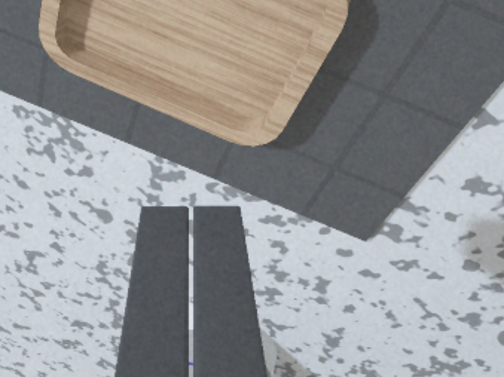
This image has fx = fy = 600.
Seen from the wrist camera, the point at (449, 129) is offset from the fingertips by 3 inches to the right.
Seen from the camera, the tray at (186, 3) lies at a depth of 7 inches.
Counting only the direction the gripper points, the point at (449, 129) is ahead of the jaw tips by 3 inches.
